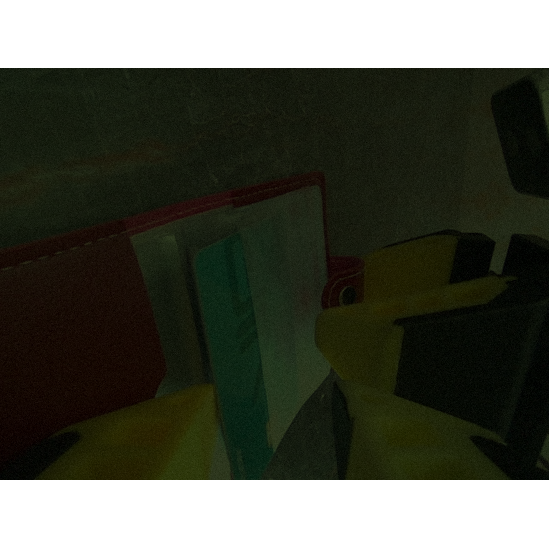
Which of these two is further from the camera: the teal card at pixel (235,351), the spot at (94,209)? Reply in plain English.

From the camera's viewpoint, the farther of the teal card at pixel (235,351) and the spot at (94,209) is the teal card at pixel (235,351).

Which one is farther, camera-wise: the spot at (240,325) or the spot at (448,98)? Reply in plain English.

Depth comparison of the spot at (240,325) and the spot at (448,98): the farther is the spot at (448,98).

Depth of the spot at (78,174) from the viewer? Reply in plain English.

The camera is separated from the spot at (78,174) by 7.5 centimeters.

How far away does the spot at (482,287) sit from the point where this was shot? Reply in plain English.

The depth of the spot at (482,287) is 10.4 centimeters.

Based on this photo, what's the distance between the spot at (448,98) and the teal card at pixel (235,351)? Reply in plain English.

The spot at (448,98) and the teal card at pixel (235,351) are 39.1 centimeters apart.

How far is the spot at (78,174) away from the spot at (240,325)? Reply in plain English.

The distance of the spot at (78,174) from the spot at (240,325) is about 5.9 centimeters.

